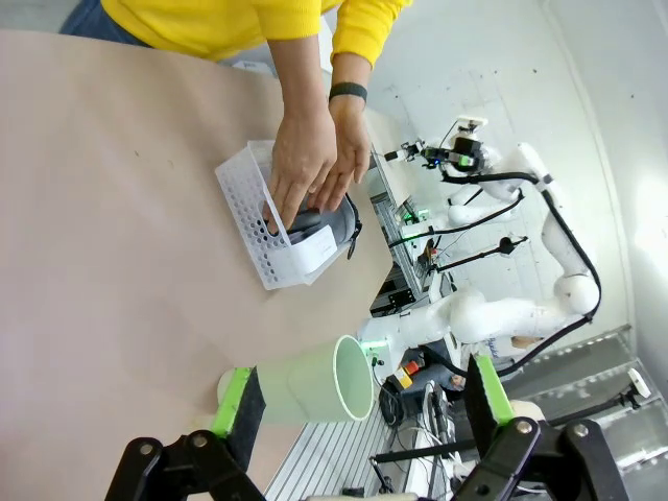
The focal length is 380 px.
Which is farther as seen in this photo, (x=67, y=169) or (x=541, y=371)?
(x=541, y=371)

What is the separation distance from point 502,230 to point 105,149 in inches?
143.07

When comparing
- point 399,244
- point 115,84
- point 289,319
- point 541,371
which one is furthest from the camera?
point 541,371

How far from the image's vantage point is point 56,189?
0.907 feet

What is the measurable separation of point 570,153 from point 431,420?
9.712 ft

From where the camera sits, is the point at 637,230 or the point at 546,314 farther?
the point at 637,230

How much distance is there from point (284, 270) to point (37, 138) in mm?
364

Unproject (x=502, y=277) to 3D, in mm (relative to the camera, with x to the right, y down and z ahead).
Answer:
(1719, 89, 3756)

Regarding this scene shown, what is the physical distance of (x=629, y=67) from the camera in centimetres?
195.3

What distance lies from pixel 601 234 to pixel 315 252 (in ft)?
11.856

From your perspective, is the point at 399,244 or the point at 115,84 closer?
the point at 115,84

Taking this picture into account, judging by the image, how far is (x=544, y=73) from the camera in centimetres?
277.9

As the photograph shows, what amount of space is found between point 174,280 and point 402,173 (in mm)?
2198

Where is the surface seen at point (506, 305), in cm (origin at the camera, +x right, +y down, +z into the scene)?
(45.9, 10.1, 97.2)

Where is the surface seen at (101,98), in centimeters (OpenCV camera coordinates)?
(-27.4, -19.5, 34.2)

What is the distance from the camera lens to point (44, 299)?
245 millimetres

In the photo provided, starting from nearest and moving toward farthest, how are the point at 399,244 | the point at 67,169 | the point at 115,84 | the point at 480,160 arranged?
the point at 67,169, the point at 115,84, the point at 480,160, the point at 399,244

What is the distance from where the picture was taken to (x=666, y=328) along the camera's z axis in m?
2.511

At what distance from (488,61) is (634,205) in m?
1.866

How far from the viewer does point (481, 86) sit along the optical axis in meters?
3.053

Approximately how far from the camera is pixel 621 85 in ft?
7.078

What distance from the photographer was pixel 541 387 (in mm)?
3461

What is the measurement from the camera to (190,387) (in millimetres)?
367
